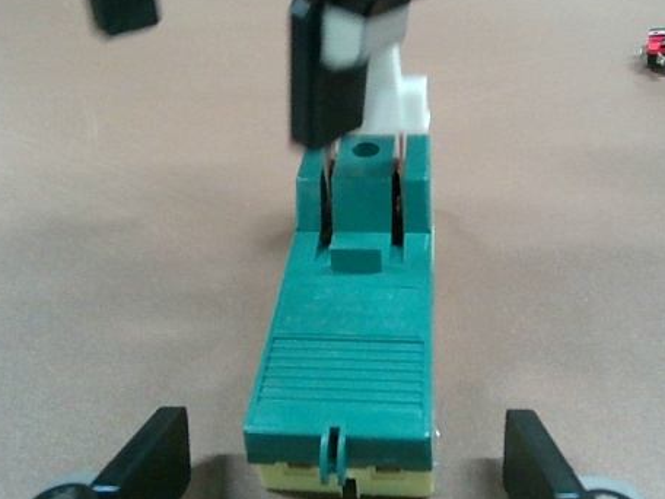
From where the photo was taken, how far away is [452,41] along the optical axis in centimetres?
36.2

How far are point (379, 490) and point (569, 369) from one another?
7.0cm

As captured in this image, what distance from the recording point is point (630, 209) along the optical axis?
219 mm

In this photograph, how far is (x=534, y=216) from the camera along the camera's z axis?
0.222 meters

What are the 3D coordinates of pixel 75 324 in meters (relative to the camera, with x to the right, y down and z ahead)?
(-0.087, 0.025, 0.202)

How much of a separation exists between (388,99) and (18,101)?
25.7cm

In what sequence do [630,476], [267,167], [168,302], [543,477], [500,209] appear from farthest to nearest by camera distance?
1. [267,167]
2. [500,209]
3. [168,302]
4. [630,476]
5. [543,477]

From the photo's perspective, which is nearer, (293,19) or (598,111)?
(293,19)

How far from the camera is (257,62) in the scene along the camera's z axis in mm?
357

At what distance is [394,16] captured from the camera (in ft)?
0.471

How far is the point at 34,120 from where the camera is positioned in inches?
12.60

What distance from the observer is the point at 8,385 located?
0.184 meters

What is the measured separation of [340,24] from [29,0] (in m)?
0.460

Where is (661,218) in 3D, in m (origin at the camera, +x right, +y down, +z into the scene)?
(0.131, -0.012, 0.214)

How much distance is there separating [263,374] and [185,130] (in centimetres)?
19.2

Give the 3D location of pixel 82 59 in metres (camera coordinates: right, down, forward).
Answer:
(-0.165, -0.126, 0.383)

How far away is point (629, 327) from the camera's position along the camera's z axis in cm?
17.6

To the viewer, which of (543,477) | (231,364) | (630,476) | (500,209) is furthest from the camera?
(500,209)

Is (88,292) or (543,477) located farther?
(88,292)

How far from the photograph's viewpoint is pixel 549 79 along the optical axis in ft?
1.018

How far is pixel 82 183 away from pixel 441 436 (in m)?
0.201

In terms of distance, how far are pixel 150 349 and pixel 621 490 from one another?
0.144 metres

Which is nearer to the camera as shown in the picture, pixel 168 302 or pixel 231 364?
pixel 231 364
